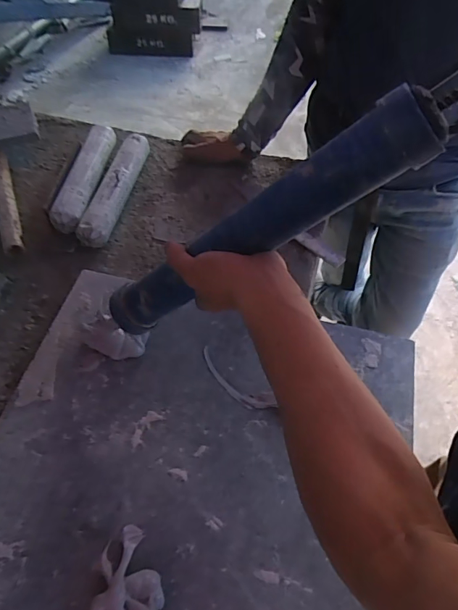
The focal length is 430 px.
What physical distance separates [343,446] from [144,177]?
2.165 ft

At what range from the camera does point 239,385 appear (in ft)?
1.808

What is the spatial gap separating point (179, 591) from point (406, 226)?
68.4 centimetres

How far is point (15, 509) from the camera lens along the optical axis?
0.467 meters

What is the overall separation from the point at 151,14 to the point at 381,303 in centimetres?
233.3

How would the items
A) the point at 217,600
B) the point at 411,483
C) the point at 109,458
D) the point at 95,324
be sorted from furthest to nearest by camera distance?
1. the point at 95,324
2. the point at 109,458
3. the point at 217,600
4. the point at 411,483

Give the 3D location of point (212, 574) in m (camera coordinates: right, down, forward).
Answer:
(-0.017, 0.274, 0.434)

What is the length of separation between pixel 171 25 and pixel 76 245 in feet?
7.650

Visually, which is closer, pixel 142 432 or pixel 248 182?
pixel 142 432

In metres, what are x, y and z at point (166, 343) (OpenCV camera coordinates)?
(-0.086, 0.052, 0.584)

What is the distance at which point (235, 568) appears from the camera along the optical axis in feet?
1.436

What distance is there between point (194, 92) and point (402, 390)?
2.245 meters

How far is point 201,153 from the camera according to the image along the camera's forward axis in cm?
80.2

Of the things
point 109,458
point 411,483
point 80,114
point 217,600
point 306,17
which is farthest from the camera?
point 80,114

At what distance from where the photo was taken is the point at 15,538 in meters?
0.451

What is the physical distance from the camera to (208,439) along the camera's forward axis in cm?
51.1

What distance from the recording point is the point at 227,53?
2.578 metres

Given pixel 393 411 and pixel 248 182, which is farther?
pixel 248 182

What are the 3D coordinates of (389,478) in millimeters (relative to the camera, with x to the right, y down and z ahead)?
(106, 115, 283)

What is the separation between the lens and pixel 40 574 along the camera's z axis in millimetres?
433

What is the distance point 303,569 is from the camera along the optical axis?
43.8 cm

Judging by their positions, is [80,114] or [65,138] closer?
[65,138]

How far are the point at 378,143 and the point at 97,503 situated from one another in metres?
0.453
